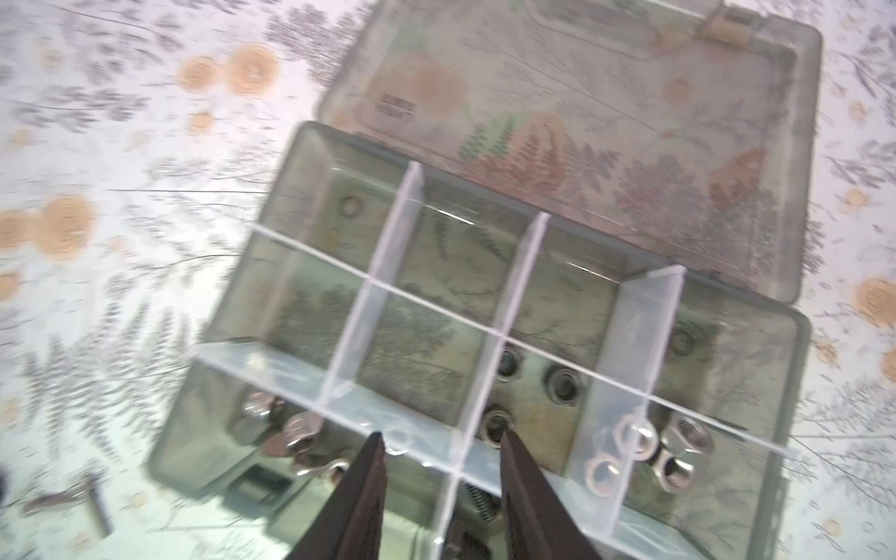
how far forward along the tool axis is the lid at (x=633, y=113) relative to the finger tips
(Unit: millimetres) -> 196
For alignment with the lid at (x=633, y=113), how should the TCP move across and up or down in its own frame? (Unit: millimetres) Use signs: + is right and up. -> (139, 84)
